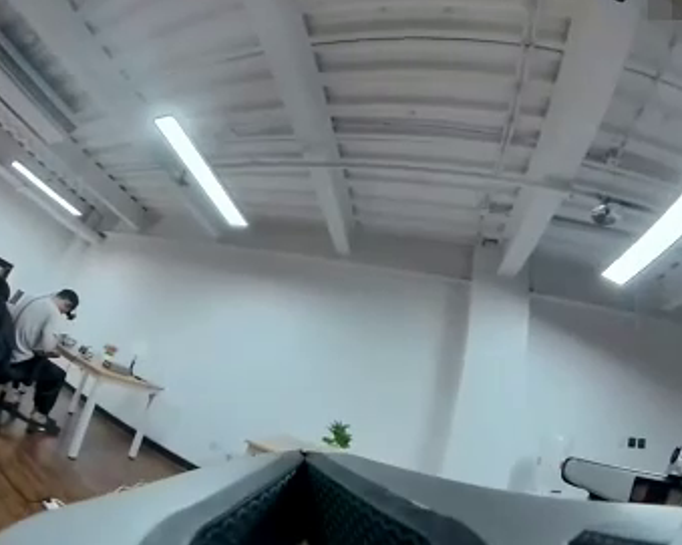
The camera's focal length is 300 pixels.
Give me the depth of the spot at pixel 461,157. I'd estimate 2.10 meters.
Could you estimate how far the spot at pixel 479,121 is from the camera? It's 1.81 meters away.
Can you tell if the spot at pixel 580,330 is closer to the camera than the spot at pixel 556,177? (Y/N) N
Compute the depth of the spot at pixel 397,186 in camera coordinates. Its depth is about 2.49 meters.
